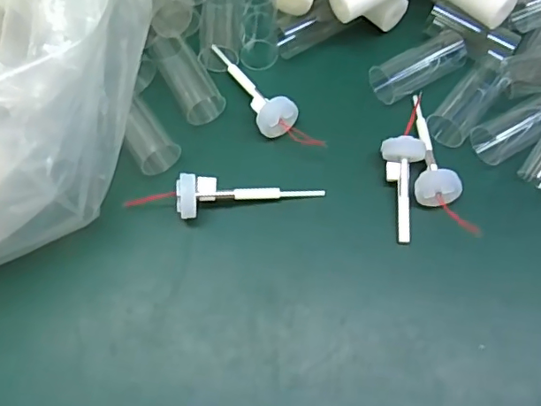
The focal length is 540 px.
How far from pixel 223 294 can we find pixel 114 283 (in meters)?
0.049

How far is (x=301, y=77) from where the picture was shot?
292 mm

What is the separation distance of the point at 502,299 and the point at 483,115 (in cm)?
9.3

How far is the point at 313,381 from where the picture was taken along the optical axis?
227mm

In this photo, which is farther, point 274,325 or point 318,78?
point 318,78

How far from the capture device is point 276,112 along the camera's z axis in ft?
0.859

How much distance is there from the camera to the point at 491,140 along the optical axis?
0.263 m

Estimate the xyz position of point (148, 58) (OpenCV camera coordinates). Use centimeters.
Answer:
(-6.4, -7.6, 28.2)

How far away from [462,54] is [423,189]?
0.083 meters

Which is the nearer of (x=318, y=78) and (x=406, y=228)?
(x=406, y=228)

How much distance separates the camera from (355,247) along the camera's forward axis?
0.821 feet

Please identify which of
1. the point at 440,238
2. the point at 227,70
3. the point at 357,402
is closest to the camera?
the point at 357,402

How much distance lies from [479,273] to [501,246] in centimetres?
1.7

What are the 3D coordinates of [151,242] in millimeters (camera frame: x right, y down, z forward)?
(-56, 19, 254)

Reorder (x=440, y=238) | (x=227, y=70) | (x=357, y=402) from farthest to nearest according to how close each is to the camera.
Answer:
(x=227, y=70)
(x=440, y=238)
(x=357, y=402)

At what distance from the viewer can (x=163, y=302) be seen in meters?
0.242

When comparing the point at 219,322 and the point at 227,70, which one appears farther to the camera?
the point at 227,70

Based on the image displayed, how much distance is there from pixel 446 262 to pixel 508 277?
0.092 feet

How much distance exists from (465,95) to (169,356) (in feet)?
0.630

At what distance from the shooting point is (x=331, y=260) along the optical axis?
0.249 m

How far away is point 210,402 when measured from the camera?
22.5 centimetres

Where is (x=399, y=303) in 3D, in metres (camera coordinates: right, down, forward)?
(0.057, 0.045, 0.239)

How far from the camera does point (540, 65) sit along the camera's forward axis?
10.76 inches
